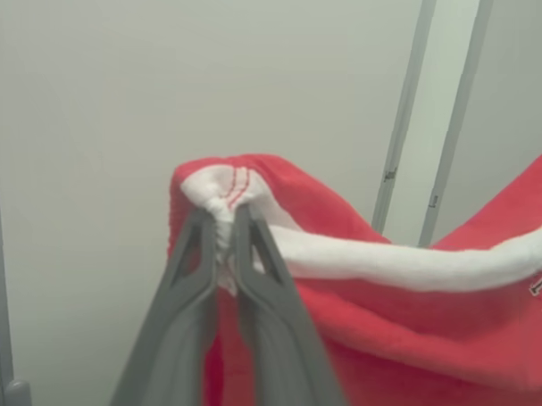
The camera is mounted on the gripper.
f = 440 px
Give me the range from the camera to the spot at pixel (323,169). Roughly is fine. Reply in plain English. That's 103 cm.
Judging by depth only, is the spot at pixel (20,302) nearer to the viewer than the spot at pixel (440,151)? yes
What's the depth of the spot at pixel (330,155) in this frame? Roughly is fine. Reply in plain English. I'd estimate 104 cm.
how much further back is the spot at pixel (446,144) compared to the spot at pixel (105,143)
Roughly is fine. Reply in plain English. The spot at pixel (446,144) sits 52 cm further back.
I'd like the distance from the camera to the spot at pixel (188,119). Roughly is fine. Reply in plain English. About 71 cm.
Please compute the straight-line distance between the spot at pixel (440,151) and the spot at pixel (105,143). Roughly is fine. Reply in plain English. Roughly 88 cm in a straight line.
